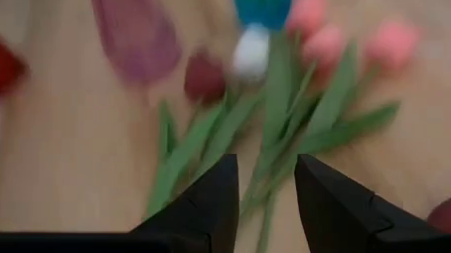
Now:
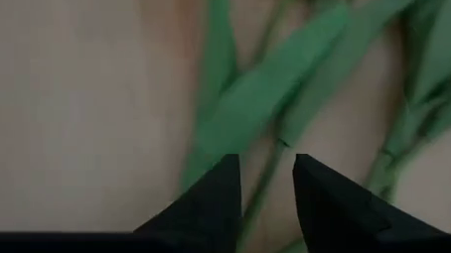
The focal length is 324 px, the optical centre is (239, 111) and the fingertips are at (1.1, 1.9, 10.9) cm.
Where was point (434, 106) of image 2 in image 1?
[282, 147]
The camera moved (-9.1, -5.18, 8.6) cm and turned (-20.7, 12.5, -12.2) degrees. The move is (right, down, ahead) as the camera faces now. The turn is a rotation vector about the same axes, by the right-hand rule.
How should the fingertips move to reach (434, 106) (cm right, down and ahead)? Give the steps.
In image 1: (282, 147)
Lens distortion: small
Without the rotation = (282, 147) rotated by (20.7, -12.5, 12.2) degrees = (215, 29)
Shift in x = 215 - 434 = -219 px
Pixels from centre = 215 - 239 = -24 px
Depth = (focal length * move right - pixels from centre * move ahead) / shift = (324 * (-9.1) - (-24) * 8.6) / (-219) = (-2948.4 - (-206.4)) / (-219) = -2742 / (-219) = 12.5 cm
Right of the camera = (x - centre x) * depth / focal length = (434 - 239) * 12.5 / 324 = 7.5 cm
Down from the camera = (y - centre y) * depth / focal length = (106 - 111) * 12.5 / 324 = -0.2 cm
From the fingertips = (right, down, depth) - fingertips = (7.5, -0.2, 12.5) - (1.1, 1.9, 10.9) = (6.4, -2.1, 1.6) cm
Is that point where the fingertips would close? no
